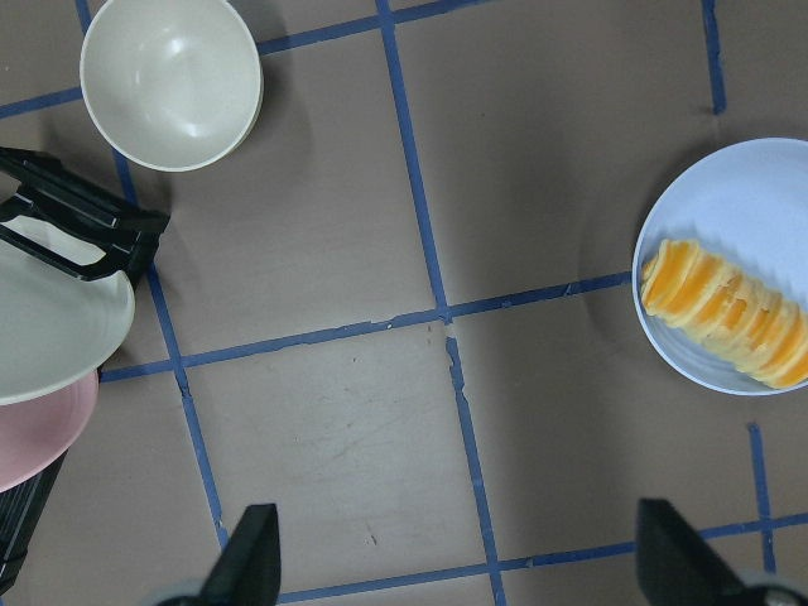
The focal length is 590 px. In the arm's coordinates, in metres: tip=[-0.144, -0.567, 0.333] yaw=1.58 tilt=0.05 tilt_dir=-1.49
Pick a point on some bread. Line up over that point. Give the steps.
Bread: at (702, 296)
Where the gripper would land: (445, 325)
Error right in the picture: about 0.191 m
Error up in the picture: about 0.028 m
Picture right, in the arm's axes = (cos(yaw), sin(yaw)) = (cos(1.58), sin(1.58)) = (-0.009, 1.000)
Picture up, in the arm's axes = (-sin(yaw), cos(yaw)) = (-1.000, -0.009)
Move = error right * picture right + error up * picture up = 0.191 * (-0.009, 1.000) + 0.028 * (-1.000, -0.009) = (-0.030, 0.191) m
Target = tip + move = (-0.144, -0.567) + (-0.030, 0.191) = (-0.174, -0.376) m
Length of the move = sqrt((-0.030)^2 + 0.191^2) = 0.193 m
Already lined up (within 0.02 m)? 0.193 >= 0.02, so no
